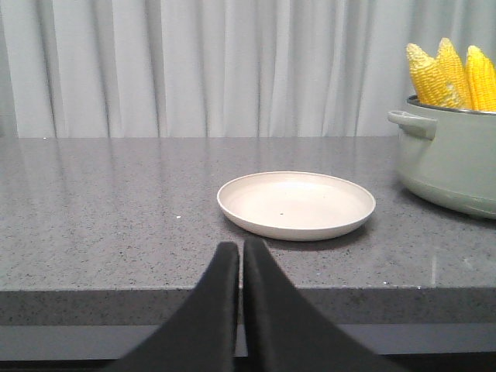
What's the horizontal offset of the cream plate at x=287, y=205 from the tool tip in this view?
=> right: 0.069 meters
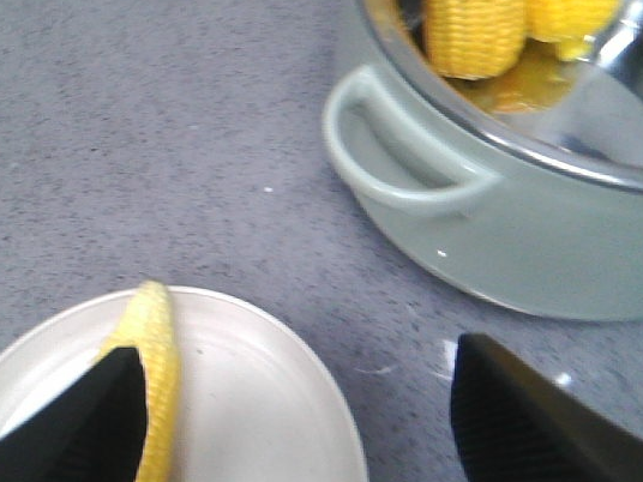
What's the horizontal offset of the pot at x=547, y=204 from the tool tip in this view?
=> right: 0.089 meters
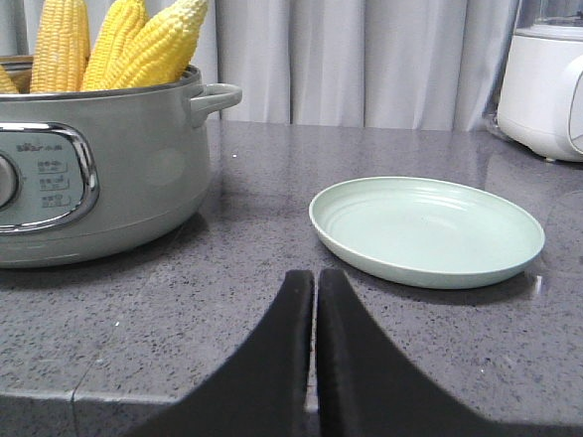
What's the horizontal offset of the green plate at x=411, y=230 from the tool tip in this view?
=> right: 0.088 meters
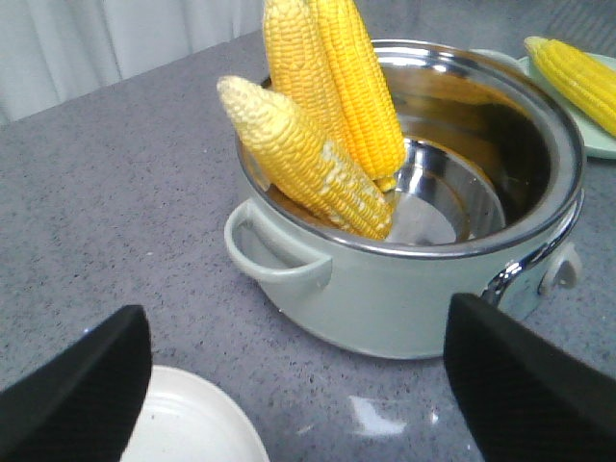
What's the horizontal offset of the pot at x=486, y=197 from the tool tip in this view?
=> right: 0.158 meters
